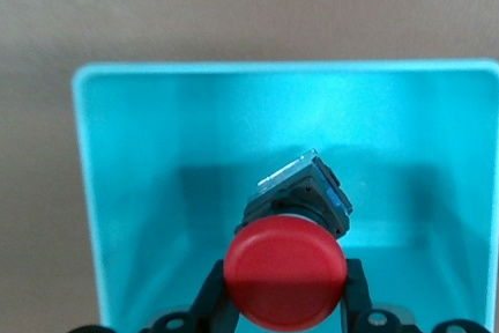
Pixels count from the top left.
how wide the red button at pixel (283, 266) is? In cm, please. 3.7 cm
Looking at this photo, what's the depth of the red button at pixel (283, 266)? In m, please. 0.136 m
